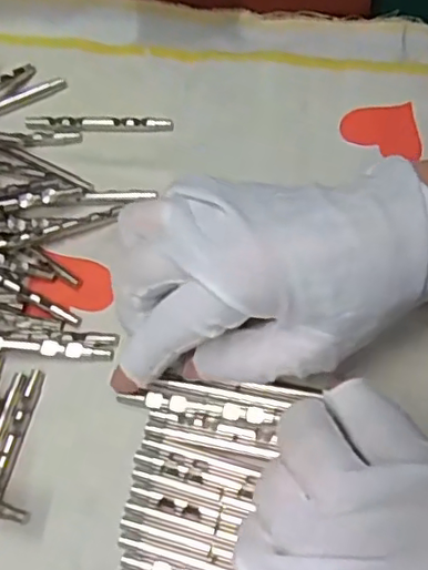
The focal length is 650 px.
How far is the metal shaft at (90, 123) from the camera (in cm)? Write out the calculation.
Edge pixels: (26, 124), (173, 124)
Actual size ≈ 7.0 cm
Size in pixels = 173 - 26 = 147 px
Depth = focal length · actual size / size in pixels = 650 · 7.0 / 147 = 31.0 cm
